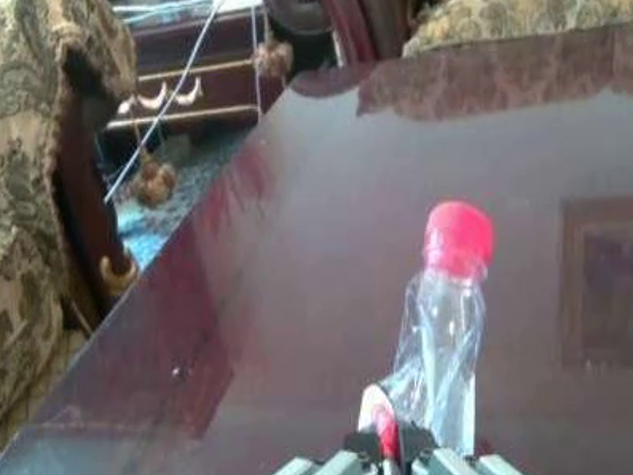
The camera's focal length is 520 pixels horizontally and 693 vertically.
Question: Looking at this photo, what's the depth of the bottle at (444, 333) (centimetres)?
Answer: Roughly 21.1 cm.

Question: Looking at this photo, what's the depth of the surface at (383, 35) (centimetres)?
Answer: Roughly 115.7 cm.

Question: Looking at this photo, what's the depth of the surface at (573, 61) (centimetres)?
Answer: Roughly 59.6 cm.

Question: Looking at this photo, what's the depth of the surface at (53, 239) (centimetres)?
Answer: Roughly 82.6 cm.

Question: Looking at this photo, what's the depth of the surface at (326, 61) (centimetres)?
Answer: Roughly 126.0 cm.

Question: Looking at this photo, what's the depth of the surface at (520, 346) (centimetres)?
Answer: Roughly 28.6 cm.

